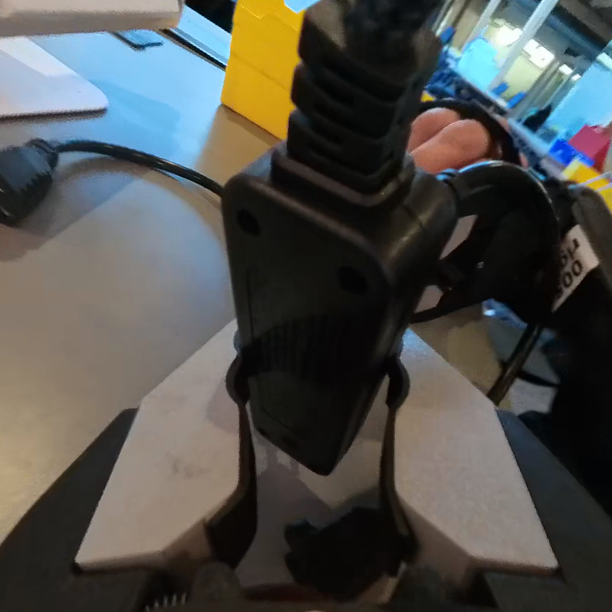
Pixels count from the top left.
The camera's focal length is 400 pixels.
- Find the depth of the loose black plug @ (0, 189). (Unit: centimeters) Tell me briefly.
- Estimated at 20.5 centimetres.
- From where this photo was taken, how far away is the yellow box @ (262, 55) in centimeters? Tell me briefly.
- 45.8 centimetres or so.
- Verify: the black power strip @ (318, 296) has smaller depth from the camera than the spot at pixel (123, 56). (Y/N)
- Y
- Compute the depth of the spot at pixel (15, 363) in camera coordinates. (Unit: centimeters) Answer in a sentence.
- That's 16.6 centimetres.
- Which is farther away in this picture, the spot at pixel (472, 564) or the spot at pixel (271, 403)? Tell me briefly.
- The spot at pixel (271, 403), I'd say.
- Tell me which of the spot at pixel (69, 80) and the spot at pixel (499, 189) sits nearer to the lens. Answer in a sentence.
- The spot at pixel (499, 189) is nearer.
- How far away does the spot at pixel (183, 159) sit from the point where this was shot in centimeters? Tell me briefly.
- Approximately 36.2 centimetres.
